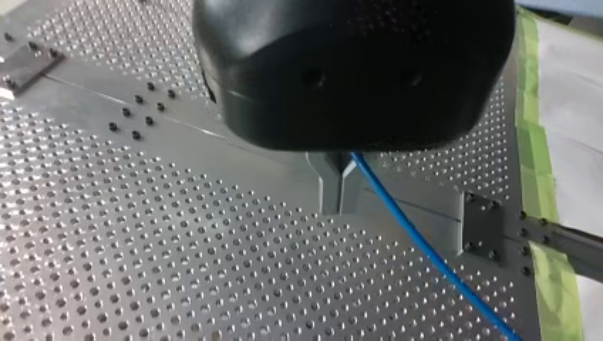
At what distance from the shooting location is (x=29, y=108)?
524 mm

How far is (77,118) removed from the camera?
1.737 feet

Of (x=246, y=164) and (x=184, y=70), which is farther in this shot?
(x=184, y=70)

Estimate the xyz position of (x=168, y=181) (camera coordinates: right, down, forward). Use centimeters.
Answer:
(-15.9, -0.3, 49.7)

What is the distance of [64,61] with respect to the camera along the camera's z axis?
589 mm

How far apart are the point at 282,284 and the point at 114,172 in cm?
23.0

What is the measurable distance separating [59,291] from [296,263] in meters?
0.227

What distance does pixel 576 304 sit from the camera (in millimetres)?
498

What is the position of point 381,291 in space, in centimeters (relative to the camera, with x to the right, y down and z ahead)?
(8.1, 11.6, 46.2)

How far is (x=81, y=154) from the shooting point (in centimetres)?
49.7

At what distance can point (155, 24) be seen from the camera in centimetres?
68.5

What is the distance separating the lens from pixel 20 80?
0.545 m

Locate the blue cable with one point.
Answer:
[418, 240]

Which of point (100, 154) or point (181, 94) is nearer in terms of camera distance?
point (100, 154)

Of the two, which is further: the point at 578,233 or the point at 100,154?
the point at 578,233

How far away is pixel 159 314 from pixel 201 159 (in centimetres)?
19.8

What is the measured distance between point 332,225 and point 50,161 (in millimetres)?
324

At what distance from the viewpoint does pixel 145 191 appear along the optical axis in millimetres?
483
